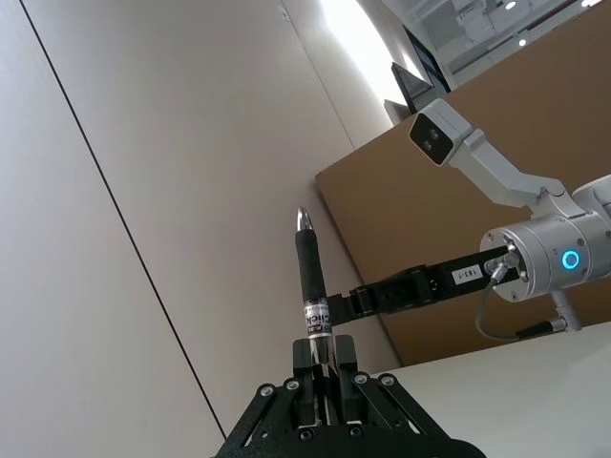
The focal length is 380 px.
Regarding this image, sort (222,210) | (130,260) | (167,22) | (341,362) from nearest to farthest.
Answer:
(341,362), (130,260), (222,210), (167,22)

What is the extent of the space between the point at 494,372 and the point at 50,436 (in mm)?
675

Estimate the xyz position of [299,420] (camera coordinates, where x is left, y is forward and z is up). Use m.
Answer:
(0.003, 0.146, -0.077)

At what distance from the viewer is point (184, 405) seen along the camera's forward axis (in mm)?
503

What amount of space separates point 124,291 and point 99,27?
463 mm

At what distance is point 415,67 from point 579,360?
2513 mm

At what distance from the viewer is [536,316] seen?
2.583ft

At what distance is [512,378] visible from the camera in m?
0.641

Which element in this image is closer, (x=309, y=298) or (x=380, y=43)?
(x=309, y=298)

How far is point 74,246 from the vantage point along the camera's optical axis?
474 millimetres

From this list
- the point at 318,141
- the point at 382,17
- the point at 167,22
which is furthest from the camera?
the point at 382,17

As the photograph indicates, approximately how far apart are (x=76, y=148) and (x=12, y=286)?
21.2 centimetres

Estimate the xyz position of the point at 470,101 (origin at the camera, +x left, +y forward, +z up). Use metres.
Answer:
(-0.328, 0.751, 0.244)

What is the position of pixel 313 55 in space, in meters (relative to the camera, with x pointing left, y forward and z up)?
(-0.023, 1.313, 0.587)

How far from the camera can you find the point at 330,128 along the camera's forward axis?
125.5 centimetres

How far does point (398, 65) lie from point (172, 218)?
1999 mm

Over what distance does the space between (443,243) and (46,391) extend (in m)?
0.740

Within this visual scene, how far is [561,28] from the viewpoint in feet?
2.139

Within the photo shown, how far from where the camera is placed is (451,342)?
868mm

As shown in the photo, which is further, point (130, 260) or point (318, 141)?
point (318, 141)

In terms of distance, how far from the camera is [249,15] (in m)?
1.116

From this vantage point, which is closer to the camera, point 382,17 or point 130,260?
point 130,260

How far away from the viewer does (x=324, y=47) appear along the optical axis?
1.424m
